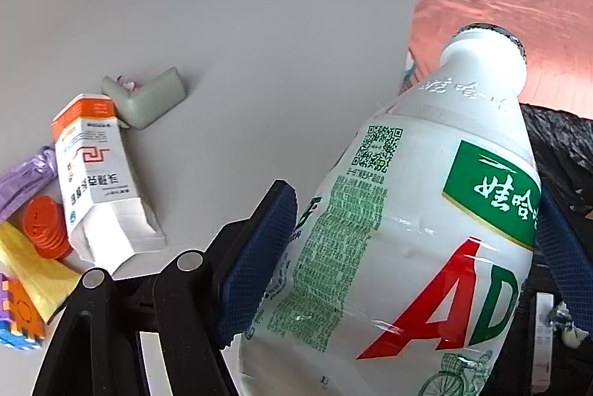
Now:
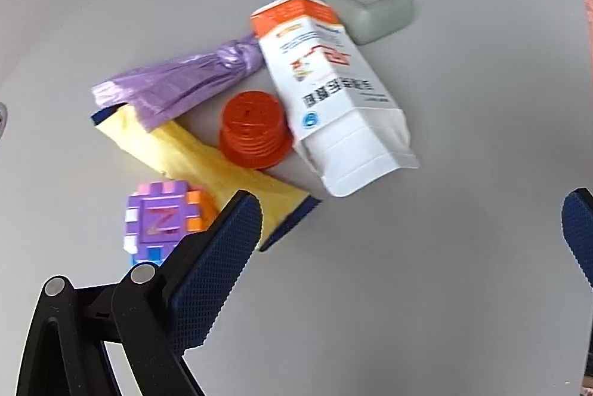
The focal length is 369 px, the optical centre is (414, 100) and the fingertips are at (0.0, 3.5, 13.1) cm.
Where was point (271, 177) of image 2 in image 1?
[63, 265]
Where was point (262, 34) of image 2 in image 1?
[56, 139]
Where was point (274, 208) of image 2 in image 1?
[55, 291]
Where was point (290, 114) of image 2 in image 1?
[65, 212]
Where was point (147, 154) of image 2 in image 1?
out of view
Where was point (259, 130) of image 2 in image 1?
[41, 230]
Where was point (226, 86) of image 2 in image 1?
[37, 189]
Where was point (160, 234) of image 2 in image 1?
out of view
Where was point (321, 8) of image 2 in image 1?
[101, 104]
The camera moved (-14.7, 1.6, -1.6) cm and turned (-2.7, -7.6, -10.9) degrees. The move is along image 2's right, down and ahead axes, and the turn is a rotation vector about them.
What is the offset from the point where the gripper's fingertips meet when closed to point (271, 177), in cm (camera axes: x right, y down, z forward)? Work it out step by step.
Same point in image 1: (63, 265)
Lens distortion: too large to triangulate
Depth by eye: about 18.7 cm
Right of the camera: about -7.8 cm
Down from the camera: about 4.2 cm
From the fingertips = (right, down, depth) - fingertips = (-7.8, 4.2, 18.7) - (0.0, 3.5, 13.1) = (-7.8, 0.7, 5.6) cm
Is that point where the fingertips would close? no
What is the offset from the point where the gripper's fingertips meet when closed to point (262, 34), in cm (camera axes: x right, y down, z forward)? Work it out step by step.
Same point in image 1: (56, 139)
Lens distortion: too large to triangulate
Depth by eye: about 23.2 cm
Right of the camera: about -10.2 cm
Down from the camera: about -4.4 cm
From the fingertips = (right, down, depth) - fingertips = (-10.2, -4.4, 23.2) - (0.0, 3.5, 13.1) = (-10.2, -7.9, 10.1) cm
Is that point where the fingertips would close? no
